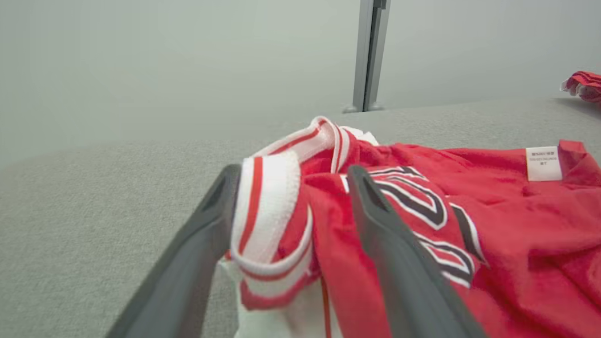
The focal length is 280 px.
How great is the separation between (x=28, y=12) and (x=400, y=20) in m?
0.754

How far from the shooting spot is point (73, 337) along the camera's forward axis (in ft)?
0.566

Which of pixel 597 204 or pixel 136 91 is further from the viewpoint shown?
pixel 136 91

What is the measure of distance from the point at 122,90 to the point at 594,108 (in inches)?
34.65

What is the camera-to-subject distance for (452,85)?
2.322 feet

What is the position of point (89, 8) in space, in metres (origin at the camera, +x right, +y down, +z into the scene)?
(-0.409, -0.311, 0.512)

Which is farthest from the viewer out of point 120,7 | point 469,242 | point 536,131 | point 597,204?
point 120,7

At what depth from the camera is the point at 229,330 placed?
172 millimetres

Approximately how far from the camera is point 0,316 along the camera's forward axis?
185 millimetres

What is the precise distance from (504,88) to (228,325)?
873 millimetres

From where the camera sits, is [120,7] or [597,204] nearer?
[597,204]

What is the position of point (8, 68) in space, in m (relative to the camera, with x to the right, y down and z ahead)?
(-0.617, -0.211, 0.555)

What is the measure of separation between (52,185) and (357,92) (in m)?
0.606

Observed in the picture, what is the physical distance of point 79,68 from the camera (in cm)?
57.4

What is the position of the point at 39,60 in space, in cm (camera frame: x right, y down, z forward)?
(-54.5, -22.6, 55.4)

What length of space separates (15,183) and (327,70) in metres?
0.571

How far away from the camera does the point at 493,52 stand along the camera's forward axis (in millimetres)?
665

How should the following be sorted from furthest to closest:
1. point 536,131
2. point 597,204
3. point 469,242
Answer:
point 536,131 > point 597,204 > point 469,242

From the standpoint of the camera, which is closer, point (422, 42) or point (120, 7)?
point (120, 7)

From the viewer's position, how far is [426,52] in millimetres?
648

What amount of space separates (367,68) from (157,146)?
0.514 meters

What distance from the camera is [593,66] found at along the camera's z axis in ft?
2.337

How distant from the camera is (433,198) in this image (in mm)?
155
